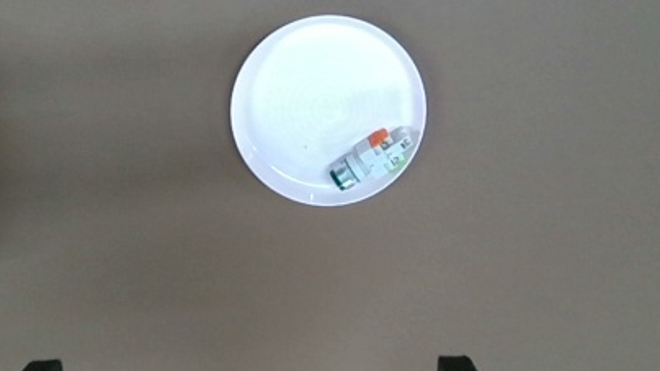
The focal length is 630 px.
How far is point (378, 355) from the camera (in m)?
0.688
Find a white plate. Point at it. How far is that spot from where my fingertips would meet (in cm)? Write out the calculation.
Where the fingertips would meet: at (251, 370), depth ≈ 16.4 cm
White plate: at (327, 80), depth ≈ 60.6 cm
Ahead = object depth - fingertip depth = 60.6 - 16.4 = 44.2 cm
Right of the fingertips ≈ 4.4 cm
Down from the fingertips ≈ -11.6 cm
Distance = √(ahead² + right² + down²) = √(44.2² + 4.4² + (-11.6)²) = 45.9 cm
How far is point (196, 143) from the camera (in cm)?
62.8
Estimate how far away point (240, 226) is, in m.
0.651
